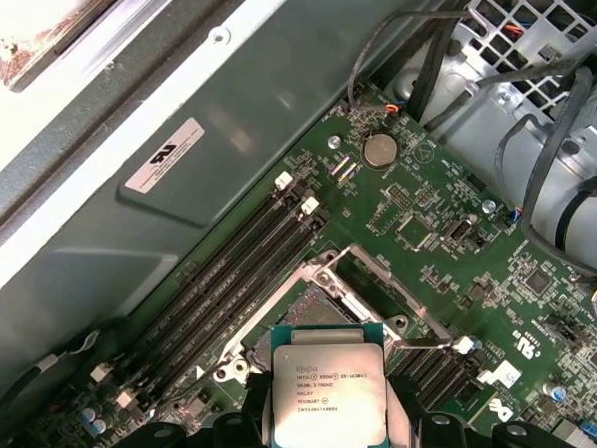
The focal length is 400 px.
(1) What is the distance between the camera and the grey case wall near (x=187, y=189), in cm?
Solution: 16.8 cm
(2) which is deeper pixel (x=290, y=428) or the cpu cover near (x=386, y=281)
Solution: The cpu cover near (x=386, y=281)
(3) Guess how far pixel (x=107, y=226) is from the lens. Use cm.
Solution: 13.6 cm
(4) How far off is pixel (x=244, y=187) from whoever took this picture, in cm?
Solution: 23.5 cm
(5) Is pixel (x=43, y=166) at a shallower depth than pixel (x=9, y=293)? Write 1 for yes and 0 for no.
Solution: 1
